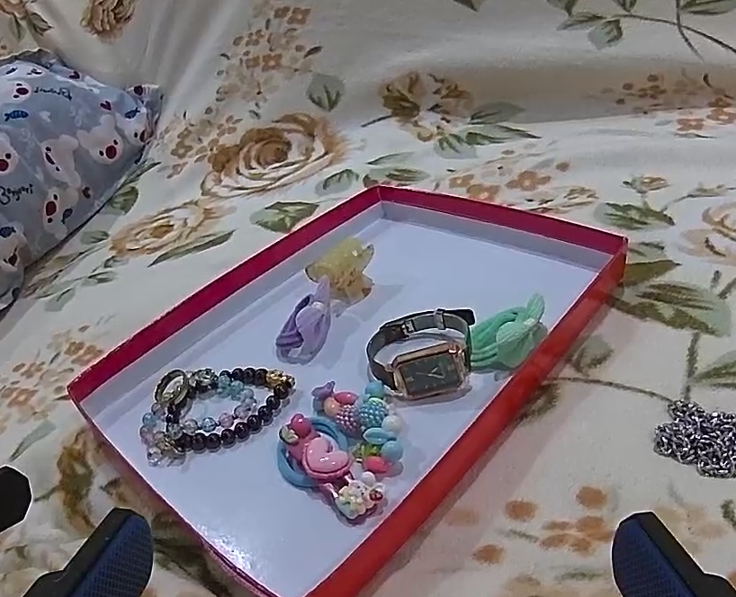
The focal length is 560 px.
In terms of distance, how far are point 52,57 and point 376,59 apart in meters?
0.57

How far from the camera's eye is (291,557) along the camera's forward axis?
0.685 ft

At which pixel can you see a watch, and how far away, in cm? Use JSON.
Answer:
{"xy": [426, 362], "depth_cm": 26.7}

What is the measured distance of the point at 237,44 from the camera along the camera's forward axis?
65.8cm

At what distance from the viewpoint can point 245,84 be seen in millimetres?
662

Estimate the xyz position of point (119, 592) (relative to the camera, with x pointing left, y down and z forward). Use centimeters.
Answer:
(4.7, 5.4, 8.5)

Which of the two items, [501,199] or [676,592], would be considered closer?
[676,592]

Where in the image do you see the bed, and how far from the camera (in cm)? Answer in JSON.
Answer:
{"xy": [683, 115], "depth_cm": 49.7}

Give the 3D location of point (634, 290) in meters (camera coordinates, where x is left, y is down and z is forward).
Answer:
(-0.167, -0.008, 0.320)

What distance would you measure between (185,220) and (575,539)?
1.827 feet

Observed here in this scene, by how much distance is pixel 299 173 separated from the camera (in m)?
0.62

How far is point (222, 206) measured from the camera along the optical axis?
2.024ft

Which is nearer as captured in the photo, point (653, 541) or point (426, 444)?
point (653, 541)

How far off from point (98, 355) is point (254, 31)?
0.45 metres

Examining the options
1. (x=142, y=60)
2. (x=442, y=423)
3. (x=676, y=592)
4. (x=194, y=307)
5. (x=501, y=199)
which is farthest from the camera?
(x=142, y=60)

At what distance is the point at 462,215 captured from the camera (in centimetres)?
40.9

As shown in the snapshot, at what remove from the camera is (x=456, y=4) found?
557mm

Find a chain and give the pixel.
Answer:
[707,439]

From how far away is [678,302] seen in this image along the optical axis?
11.68 inches

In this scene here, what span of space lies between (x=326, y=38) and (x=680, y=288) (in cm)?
49.5

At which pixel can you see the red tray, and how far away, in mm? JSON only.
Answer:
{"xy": [422, 502], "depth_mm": 203}
